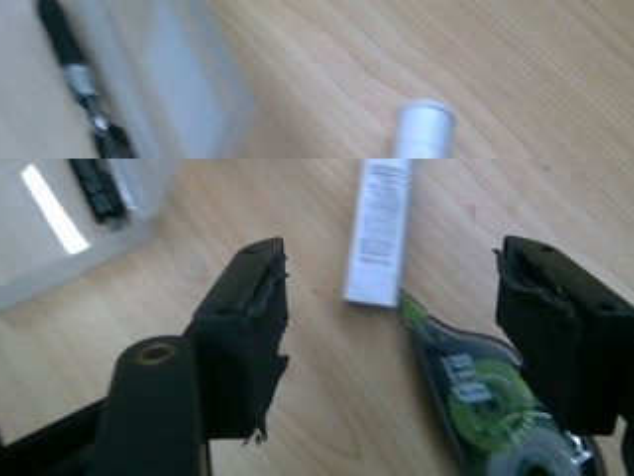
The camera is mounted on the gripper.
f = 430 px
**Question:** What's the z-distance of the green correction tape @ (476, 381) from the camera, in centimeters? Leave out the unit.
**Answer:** 16.0

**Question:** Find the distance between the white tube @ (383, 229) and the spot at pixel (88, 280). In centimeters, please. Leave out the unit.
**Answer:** 12.2

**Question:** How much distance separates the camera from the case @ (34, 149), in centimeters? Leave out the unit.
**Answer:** 20.2

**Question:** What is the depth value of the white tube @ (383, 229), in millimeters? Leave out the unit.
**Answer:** 164

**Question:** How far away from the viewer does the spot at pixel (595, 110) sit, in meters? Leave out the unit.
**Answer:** 0.196

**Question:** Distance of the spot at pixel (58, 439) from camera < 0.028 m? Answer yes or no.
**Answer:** No

